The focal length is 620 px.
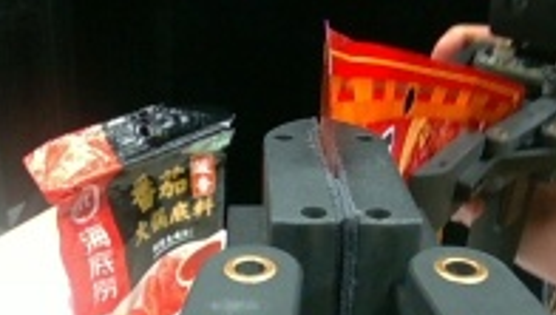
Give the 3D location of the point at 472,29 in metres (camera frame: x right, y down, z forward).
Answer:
(0.094, -0.062, 0.305)

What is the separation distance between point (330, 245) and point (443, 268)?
0.056 feet

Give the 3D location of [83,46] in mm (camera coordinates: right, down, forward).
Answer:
(-481, -271, 1546)

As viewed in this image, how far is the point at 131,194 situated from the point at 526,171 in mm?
276

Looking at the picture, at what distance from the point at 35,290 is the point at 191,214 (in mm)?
215

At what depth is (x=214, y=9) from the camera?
133.5 cm

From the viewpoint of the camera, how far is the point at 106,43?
1.50 metres

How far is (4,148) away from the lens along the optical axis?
1.58 m

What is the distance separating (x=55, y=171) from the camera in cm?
36.4

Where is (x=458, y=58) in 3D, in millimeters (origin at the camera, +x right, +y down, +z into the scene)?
(84, -46, 290)

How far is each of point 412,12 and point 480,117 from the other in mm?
916

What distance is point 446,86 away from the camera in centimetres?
23.0

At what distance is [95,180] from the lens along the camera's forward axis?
378mm

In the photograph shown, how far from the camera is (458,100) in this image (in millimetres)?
236

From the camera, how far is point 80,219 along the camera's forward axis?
1.282 feet

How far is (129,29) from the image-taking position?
1.46 meters

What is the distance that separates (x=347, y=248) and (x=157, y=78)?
55.34 inches

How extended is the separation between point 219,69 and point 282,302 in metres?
1.32
